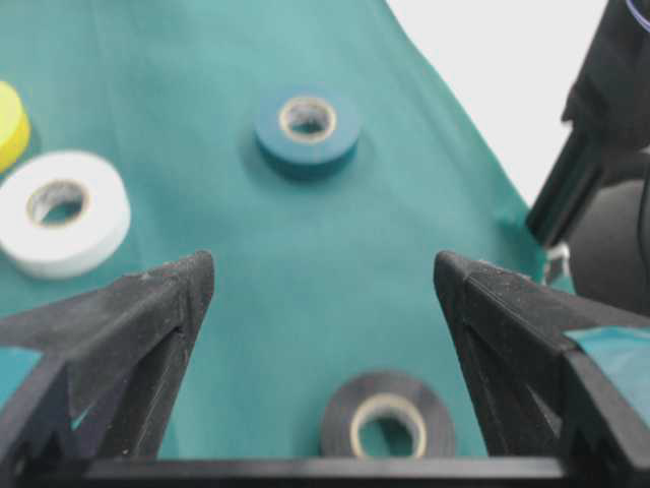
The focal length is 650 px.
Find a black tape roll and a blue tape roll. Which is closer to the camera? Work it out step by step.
Black tape roll: at (382, 393), depth ≈ 32.9 cm
Blue tape roll: at (308, 126), depth ≈ 44.7 cm
Comparison: 32.9 < 44.7
Answer: black tape roll
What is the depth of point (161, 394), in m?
0.134
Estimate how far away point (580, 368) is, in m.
0.089
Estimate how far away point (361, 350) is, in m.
0.362
